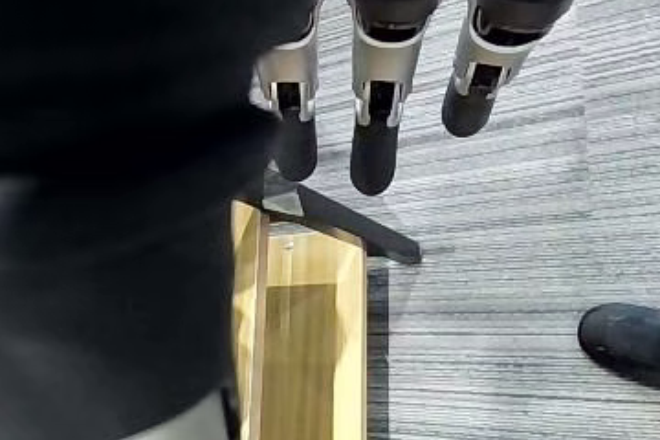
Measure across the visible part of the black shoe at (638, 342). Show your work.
Real span: about 6.5 cm
Endpoints: (628, 376), (650, 308)
Span in pixels = sqrt((650 - 628)^2 + (376 - 308)^2) = 71 px
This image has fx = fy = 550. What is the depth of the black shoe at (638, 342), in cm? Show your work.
Distance = focal length * real span / span in pixels = 550 * 6.5 / 71 = 50.4 cm
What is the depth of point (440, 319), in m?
0.607
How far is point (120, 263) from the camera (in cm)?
4.9
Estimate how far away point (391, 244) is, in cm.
57.4
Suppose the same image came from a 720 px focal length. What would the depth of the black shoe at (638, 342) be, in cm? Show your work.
Distance = focal length * real span / span in pixels = 720 * 6.5 / 71 = 65.9 cm
